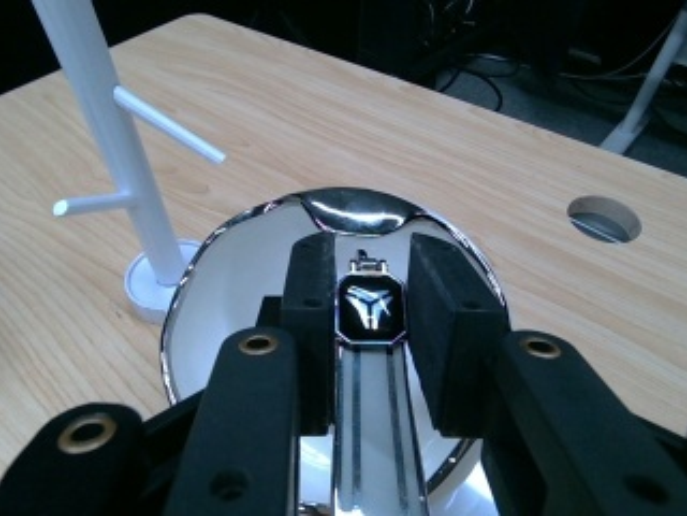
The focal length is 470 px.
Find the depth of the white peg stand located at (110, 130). 21 centimeters
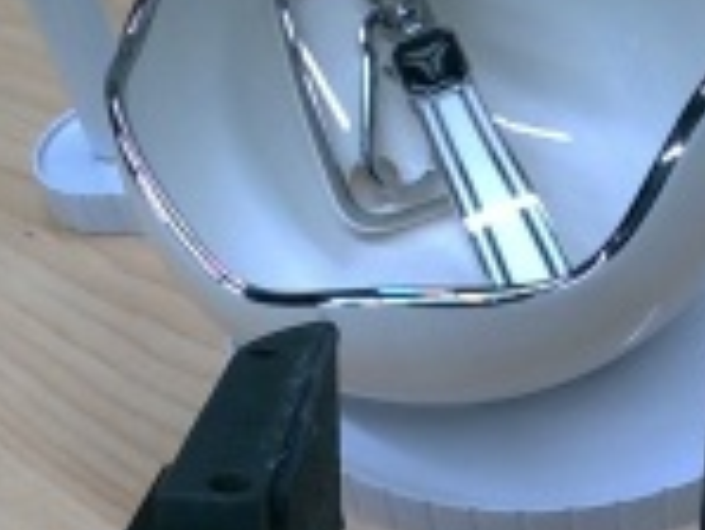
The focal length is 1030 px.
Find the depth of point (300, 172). 27 centimeters
